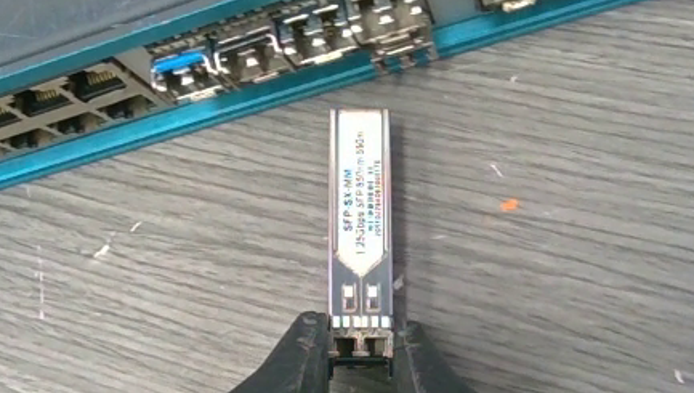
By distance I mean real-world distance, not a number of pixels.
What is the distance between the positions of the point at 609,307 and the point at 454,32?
0.069 metres

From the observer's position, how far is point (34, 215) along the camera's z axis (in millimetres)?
187

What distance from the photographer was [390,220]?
14.6 cm

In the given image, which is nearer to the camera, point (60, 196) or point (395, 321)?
point (395, 321)

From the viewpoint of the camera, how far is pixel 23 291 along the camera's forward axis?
182 mm

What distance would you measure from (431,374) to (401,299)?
0.046 m

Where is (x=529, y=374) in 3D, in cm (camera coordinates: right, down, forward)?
(3.8, 3.7, 14.1)

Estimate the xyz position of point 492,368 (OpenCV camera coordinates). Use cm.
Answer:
(3.1, 3.6, 14.3)

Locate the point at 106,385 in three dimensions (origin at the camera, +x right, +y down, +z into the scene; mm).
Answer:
(-59, 46, 168)

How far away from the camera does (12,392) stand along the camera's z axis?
17.5 cm

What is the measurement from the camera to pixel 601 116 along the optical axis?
5.92 inches

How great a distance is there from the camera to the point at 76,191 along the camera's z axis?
185 mm

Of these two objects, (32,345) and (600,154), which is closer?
(600,154)

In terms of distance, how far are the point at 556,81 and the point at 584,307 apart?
5.1 cm

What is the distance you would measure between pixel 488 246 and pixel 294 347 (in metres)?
0.051

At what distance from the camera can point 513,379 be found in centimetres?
14.1

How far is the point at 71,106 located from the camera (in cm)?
16.2

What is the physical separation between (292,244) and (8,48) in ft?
0.234

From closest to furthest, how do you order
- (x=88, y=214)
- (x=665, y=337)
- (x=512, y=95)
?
(x=665, y=337) < (x=512, y=95) < (x=88, y=214)

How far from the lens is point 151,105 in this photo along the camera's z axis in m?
0.171

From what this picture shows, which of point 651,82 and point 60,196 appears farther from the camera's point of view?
point 60,196

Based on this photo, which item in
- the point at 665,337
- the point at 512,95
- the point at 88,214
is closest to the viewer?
the point at 665,337
